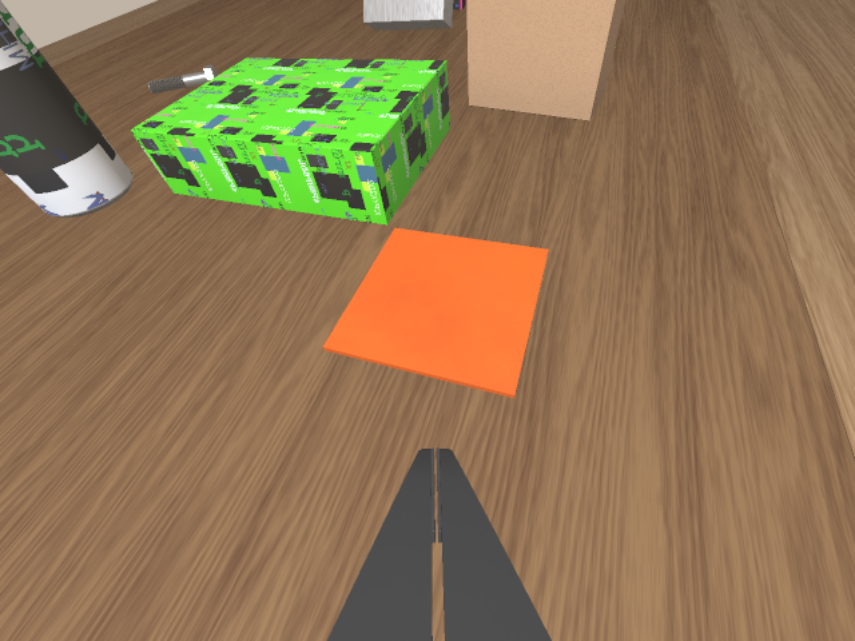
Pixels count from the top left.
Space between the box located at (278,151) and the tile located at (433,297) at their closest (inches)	0.3
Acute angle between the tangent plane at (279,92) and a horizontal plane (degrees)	0
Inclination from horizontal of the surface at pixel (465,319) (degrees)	0
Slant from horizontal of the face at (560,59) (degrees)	90
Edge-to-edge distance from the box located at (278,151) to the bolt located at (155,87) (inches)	4.9
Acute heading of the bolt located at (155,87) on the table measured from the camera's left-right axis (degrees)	11
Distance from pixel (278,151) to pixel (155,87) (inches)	13.0
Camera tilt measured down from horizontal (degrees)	51
